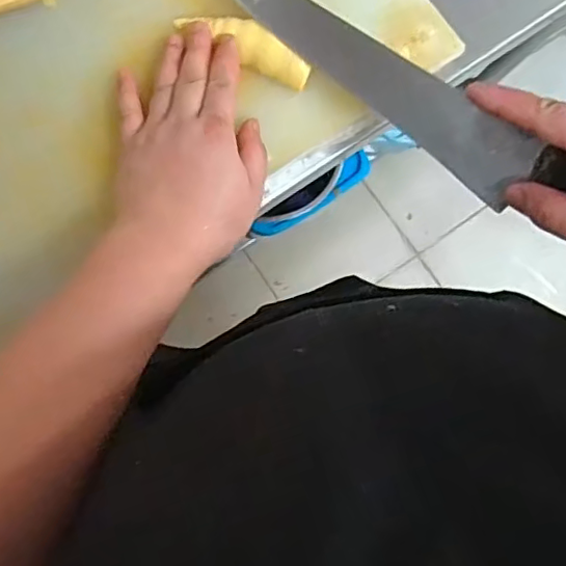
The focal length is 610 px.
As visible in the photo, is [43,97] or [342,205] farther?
[342,205]

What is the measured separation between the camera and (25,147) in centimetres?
41.7

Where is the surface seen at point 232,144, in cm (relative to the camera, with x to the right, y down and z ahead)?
(-3.3, -8.8, 37.7)

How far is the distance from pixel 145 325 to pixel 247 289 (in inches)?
37.51

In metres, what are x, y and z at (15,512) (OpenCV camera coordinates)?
(-0.119, 0.100, 0.266)

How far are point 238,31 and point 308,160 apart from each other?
109 millimetres

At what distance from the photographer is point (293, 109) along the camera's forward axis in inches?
17.84

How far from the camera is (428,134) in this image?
0.407 metres

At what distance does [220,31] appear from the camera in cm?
41.6

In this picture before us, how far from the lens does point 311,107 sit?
456 mm

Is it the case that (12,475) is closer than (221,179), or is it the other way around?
(12,475)

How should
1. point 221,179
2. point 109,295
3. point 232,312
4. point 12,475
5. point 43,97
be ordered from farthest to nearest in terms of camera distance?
point 232,312
point 43,97
point 221,179
point 109,295
point 12,475

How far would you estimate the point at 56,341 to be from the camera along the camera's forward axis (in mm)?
301

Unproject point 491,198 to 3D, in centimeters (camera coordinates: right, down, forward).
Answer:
(12.9, -5.5, 40.1)

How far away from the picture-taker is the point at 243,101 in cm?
43.9

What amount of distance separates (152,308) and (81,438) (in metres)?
0.080

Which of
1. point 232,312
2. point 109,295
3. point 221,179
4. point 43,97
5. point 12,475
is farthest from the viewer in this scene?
point 232,312

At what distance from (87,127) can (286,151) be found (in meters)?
0.150

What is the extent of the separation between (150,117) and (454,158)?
0.661 ft

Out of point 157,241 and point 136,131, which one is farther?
point 136,131

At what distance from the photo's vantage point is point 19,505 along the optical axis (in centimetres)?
26.8

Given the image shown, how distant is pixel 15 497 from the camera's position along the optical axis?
268 mm

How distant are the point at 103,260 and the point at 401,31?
0.946 ft
